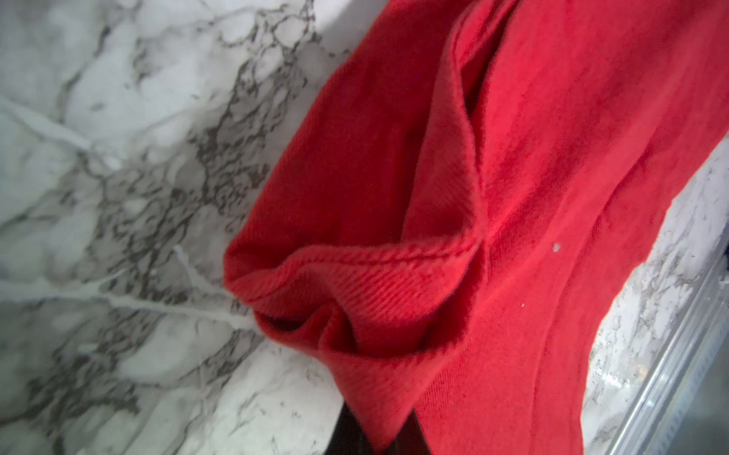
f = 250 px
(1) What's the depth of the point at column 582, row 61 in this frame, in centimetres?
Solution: Roughly 13.2 centimetres from the viewpoint.
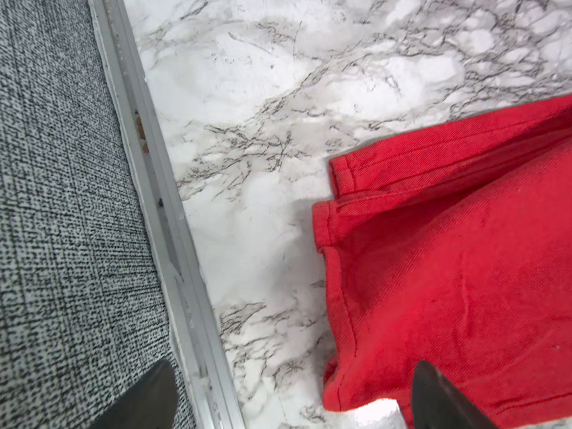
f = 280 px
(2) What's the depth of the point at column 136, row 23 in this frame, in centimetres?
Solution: Roughly 27.1 centimetres from the viewpoint.
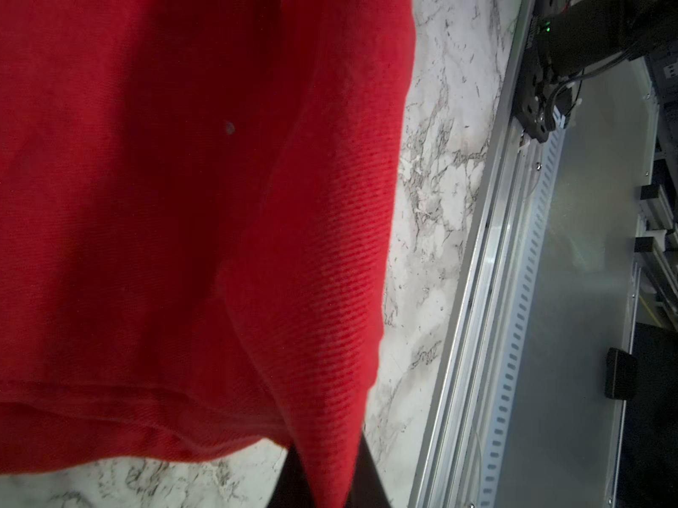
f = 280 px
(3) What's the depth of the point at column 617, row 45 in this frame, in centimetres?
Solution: Roughly 30.0 centimetres from the viewpoint.
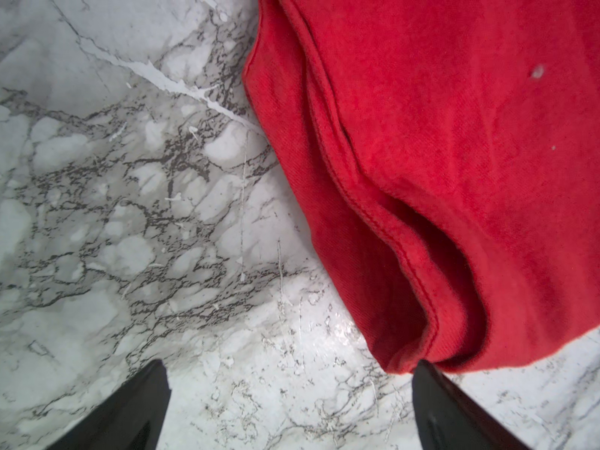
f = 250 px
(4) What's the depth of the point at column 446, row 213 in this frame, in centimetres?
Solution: Roughly 13.7 centimetres from the viewpoint.
